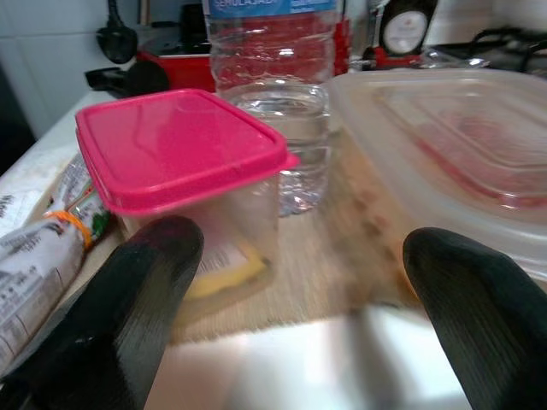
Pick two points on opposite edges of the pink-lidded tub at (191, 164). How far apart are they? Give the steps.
Actual size: about 9.9 cm
Edges: (166, 92), (235, 285)
Apparent size = sqrt((235 - 166)^2 + (285 - 92)^2) = 205 px
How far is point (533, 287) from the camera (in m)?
0.064
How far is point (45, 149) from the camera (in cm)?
29.0
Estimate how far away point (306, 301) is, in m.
0.159
